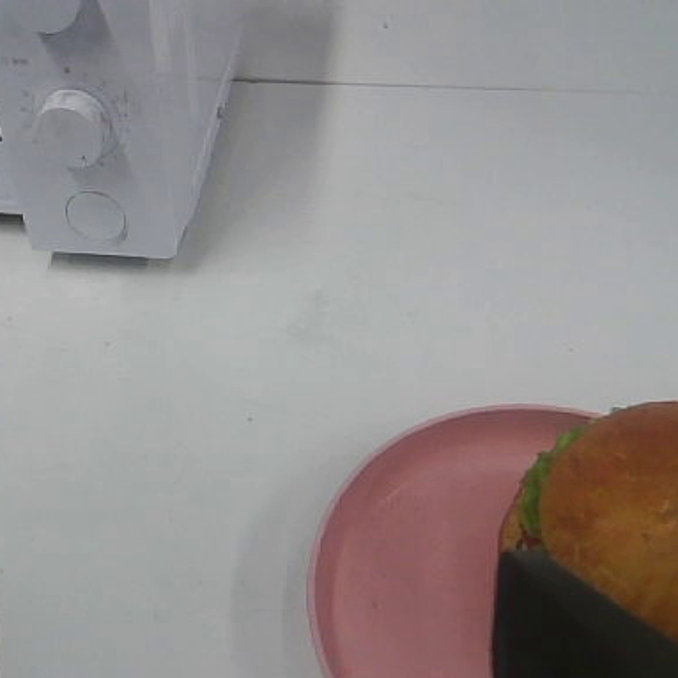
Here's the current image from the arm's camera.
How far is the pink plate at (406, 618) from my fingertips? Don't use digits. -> two hundred eighty millimetres
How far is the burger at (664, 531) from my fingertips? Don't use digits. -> two hundred twenty-six millimetres
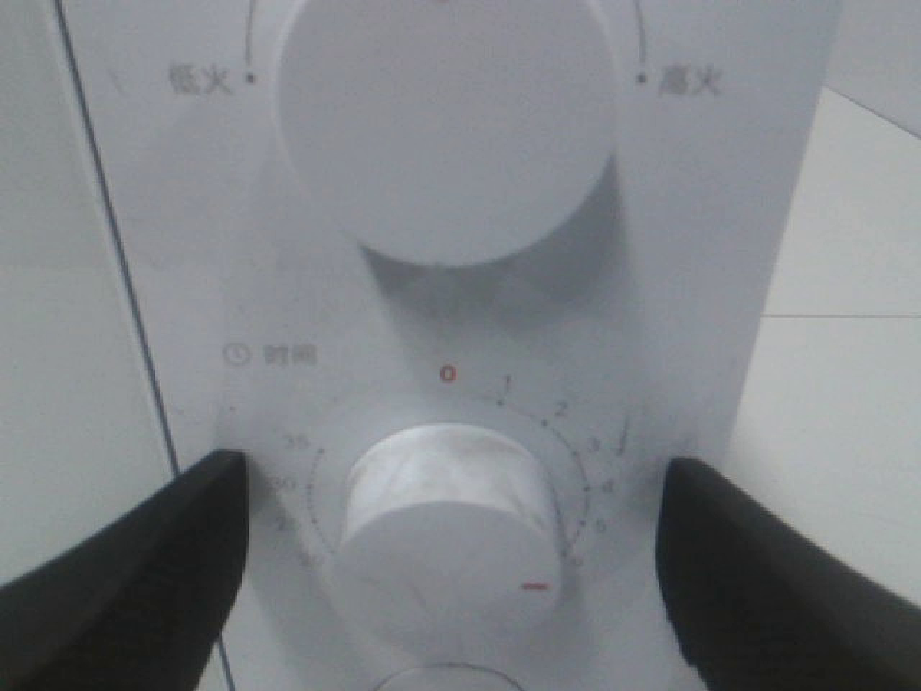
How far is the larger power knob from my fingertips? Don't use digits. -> sixty-eight millimetres
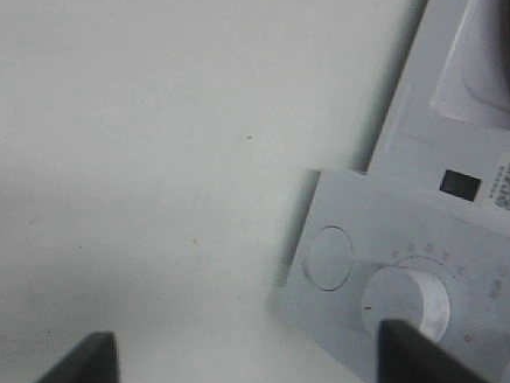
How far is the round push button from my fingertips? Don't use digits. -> two hundred four millimetres
